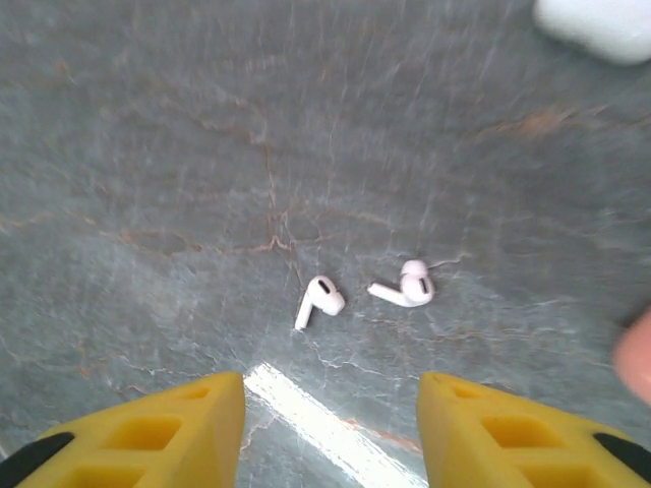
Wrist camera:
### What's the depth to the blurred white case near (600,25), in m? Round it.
0.17 metres

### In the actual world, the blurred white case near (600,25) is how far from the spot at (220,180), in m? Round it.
0.21 metres

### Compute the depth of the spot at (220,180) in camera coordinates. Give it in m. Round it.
0.26 metres

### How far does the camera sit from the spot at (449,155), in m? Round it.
0.20 metres

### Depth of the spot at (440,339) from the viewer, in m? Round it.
0.19 metres

